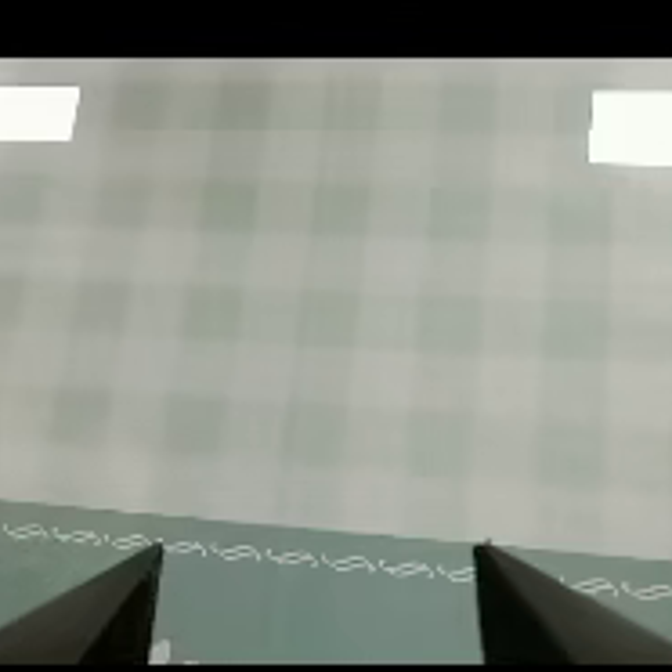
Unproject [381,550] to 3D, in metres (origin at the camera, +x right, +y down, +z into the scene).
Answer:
(0.027, 0.130, 0.493)

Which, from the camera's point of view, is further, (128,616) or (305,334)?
(305,334)

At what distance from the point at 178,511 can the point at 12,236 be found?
0.773 feet

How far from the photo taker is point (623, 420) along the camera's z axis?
504 millimetres

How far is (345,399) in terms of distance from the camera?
1.731 ft

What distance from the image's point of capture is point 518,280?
540mm

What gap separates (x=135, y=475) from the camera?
0.53 metres

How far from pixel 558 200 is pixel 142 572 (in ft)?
1.47

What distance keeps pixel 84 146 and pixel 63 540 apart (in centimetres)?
28.3

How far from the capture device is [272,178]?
22.92 inches

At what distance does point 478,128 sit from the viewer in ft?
1.89

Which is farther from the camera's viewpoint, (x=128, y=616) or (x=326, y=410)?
(x=326, y=410)

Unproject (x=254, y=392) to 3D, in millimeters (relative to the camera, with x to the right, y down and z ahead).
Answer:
(-53, 36, 535)

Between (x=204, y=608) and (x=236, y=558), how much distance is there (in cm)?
3.6

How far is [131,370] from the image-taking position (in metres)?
0.55

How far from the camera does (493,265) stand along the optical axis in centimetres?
54.5

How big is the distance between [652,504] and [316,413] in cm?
20.8

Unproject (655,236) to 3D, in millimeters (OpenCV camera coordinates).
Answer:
(202, -62, 539)

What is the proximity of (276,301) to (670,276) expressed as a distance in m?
0.25

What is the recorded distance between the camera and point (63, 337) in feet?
1.84

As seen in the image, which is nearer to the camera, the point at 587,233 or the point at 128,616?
the point at 128,616
